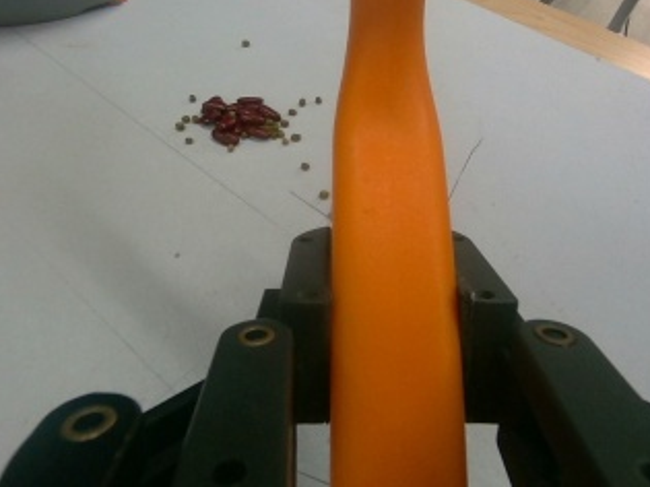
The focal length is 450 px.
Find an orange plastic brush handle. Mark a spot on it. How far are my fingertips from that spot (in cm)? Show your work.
Where the fingertips would meet: pixel (373, 265), depth ≈ 11.2 cm
Orange plastic brush handle: pixel (393, 199), depth ≈ 9.1 cm
Forward = object depth − fingertip depth = 9.1 − 11.2 = -2.1 cm
Right of the fingertips ≈ 0.2 cm
Down from the fingertips ≈ -1.5 cm
Distance = √(forward² + right² + down²) = √((-2.1)² + 0.2² + (-1.5)²) = 2.6 cm
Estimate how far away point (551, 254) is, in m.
0.246
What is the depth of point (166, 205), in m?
0.243
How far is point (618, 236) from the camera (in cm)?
25.8
